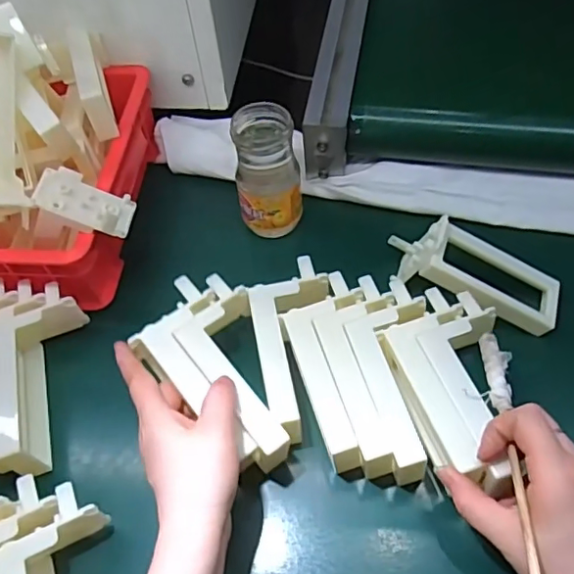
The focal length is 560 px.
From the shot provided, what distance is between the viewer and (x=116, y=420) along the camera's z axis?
463mm

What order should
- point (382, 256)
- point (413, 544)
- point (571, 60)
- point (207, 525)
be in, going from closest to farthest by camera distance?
point (207, 525) → point (413, 544) → point (382, 256) → point (571, 60)

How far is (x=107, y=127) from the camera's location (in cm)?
52.3

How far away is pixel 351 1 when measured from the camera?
60.1cm

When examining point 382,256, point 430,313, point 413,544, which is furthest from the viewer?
point 382,256

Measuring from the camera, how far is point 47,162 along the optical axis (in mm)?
491

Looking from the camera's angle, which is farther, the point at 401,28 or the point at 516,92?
the point at 401,28

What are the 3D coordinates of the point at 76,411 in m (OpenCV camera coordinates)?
(-0.176, 0.105, 0.470)

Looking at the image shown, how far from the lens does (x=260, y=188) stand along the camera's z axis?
51.4cm

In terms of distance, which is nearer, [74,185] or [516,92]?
[74,185]

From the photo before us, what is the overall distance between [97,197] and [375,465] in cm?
31.3

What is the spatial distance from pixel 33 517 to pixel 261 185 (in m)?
0.319

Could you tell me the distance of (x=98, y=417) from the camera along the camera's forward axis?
18.30 inches

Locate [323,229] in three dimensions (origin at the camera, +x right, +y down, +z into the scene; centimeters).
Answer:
(3.7, -5.8, 56.5)

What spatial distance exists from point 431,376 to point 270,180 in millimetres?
226

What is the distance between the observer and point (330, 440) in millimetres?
396

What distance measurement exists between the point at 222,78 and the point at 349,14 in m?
0.149

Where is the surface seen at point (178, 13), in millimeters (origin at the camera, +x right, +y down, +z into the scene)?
(-107, -270, 552)

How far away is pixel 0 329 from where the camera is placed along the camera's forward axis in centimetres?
45.9

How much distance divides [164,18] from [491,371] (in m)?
0.453

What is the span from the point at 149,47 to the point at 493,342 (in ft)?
1.462

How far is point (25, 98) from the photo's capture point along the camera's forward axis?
445 millimetres

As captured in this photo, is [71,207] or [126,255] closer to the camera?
[71,207]
